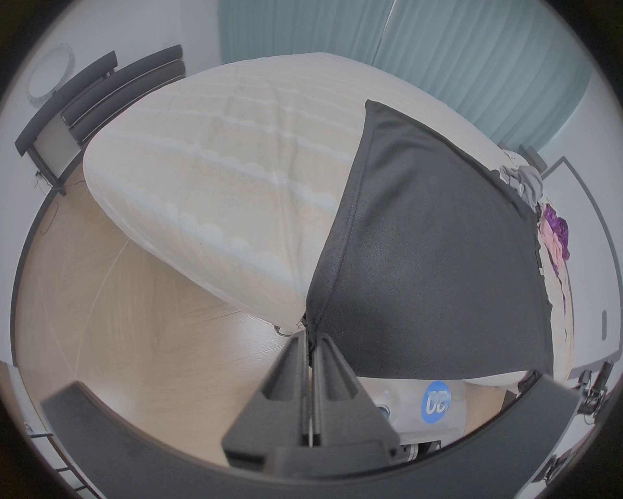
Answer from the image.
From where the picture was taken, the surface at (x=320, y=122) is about 21 centimeters away.
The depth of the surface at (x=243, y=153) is 16 centimeters.
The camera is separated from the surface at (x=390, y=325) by 11 centimeters.
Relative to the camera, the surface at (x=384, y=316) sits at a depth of 11 centimeters.
